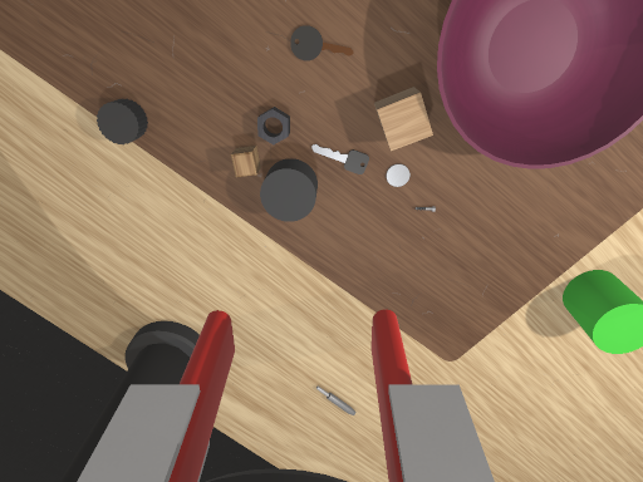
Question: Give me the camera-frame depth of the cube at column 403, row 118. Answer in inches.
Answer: About 13.2 inches.

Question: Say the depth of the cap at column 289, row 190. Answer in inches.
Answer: About 14.5 inches.

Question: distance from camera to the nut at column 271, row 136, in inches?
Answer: About 14.6 inches.

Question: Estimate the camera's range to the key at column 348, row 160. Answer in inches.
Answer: About 15.1 inches.

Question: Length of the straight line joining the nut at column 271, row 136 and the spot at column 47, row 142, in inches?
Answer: About 8.1 inches.

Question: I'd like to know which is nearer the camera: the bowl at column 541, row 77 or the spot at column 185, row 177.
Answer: The bowl at column 541, row 77.

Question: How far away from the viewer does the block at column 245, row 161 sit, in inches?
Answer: About 14.4 inches.

